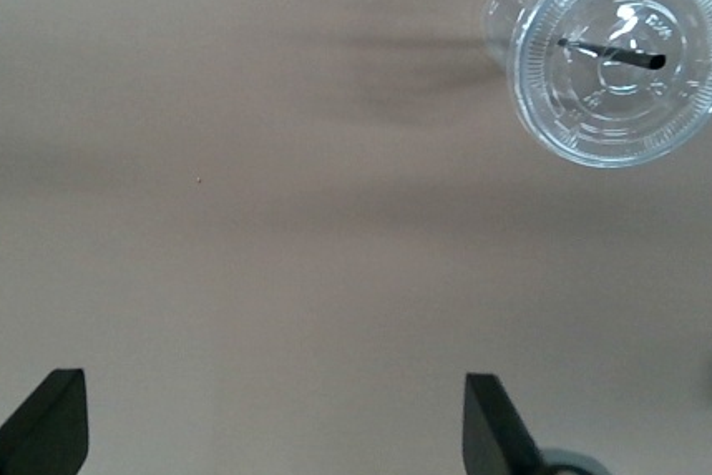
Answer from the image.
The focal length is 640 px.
Q1. Relative to the claw's center line in the wrist camera, how far up or down is the straw located at (619, 53)?
A1. Up by 9 centimeters

Q2. What's the approach distance from the fingertips to the straw located at (619, 53)?
A2. 12 centimeters

Q3. I need to center on the straw located at (619, 53). Shift left or right?
A3. Right

